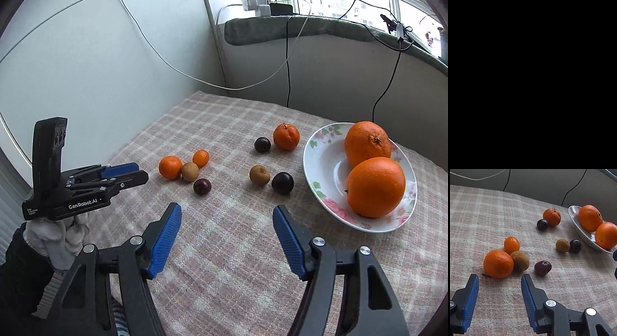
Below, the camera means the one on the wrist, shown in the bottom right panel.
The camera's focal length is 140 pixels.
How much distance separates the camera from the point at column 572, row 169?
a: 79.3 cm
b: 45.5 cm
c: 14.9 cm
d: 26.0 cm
b: 45.5 cm

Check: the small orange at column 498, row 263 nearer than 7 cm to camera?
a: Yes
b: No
b: No

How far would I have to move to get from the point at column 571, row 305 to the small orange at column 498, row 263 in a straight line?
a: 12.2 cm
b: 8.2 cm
a: 12.2 cm

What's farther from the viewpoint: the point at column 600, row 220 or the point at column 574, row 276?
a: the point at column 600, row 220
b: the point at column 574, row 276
a: the point at column 600, row 220

